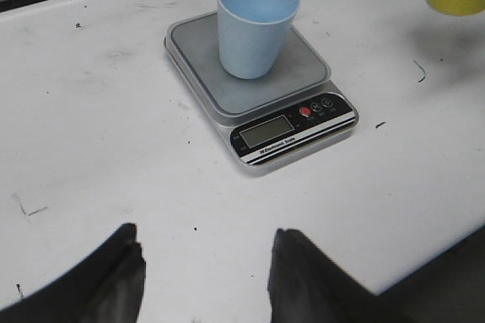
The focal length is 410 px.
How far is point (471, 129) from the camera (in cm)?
46.7
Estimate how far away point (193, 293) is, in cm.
34.6
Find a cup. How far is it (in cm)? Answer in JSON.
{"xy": [255, 27], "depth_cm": 35.6}
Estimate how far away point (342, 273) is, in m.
0.090
